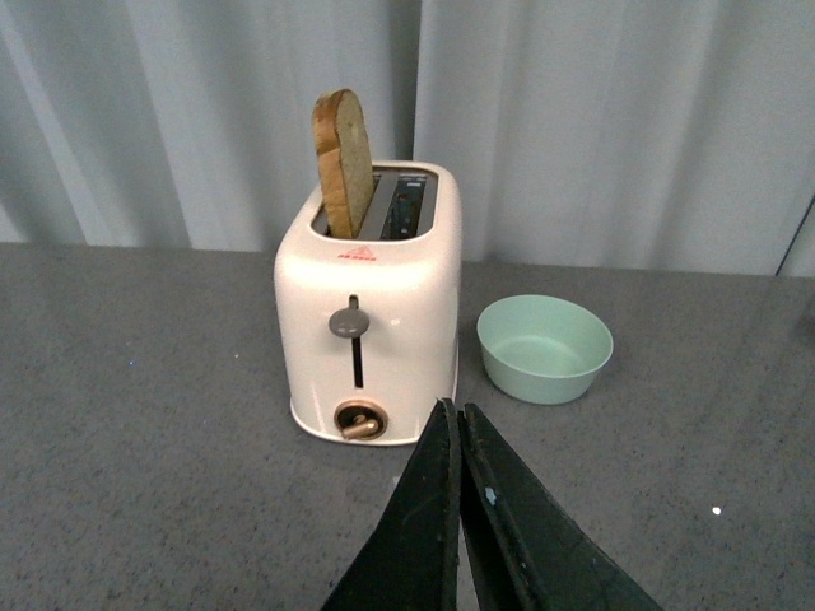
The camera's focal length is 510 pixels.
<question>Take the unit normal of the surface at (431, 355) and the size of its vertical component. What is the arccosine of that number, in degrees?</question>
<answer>89°.</answer>
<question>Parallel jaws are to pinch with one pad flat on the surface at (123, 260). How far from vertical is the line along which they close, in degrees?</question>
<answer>0°.</answer>
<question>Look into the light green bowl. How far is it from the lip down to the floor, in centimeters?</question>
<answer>5 centimeters.</answer>
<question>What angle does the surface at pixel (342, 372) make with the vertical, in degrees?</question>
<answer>2°.</answer>
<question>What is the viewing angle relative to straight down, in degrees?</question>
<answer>58°.</answer>
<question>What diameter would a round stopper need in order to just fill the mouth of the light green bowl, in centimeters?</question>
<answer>11 centimeters.</answer>
